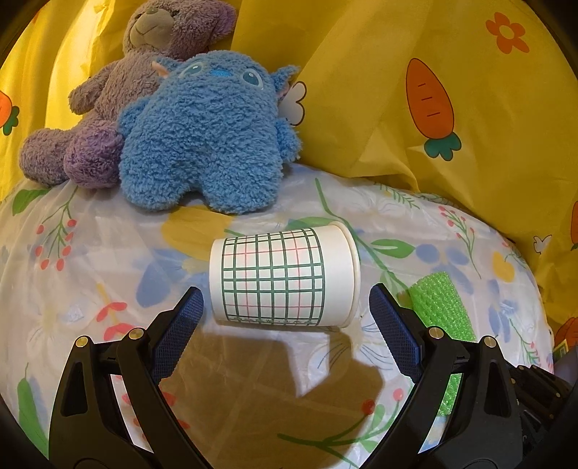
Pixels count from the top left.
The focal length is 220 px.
Operator: I'd like to know the width of the white paper cup near (298, 277). Report lengths in cm.
Robot: around 5.3 cm
Operator: Please tell me whether the white paper cup near (298, 277) or the sponge near (438, 305) is farther from the camera.
Robot: the sponge
Operator: Please determine how far apart the sponge near (438, 305) and the floral-print plastic sheet near (267, 398) are. Report lengths in cm.
Robot: around 14.3 cm
